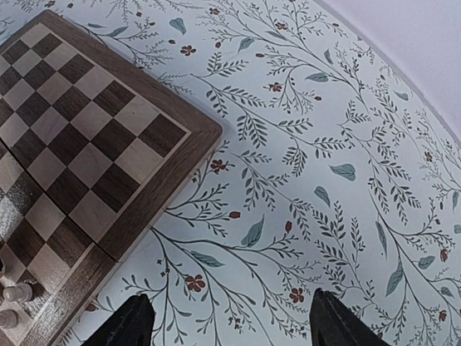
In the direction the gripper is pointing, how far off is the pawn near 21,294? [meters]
0.041 m
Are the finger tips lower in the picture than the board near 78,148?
Yes
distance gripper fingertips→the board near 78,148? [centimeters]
19.1 cm
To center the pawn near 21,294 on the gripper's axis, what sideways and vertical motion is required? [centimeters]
Left 15.6 cm, down 7.0 cm
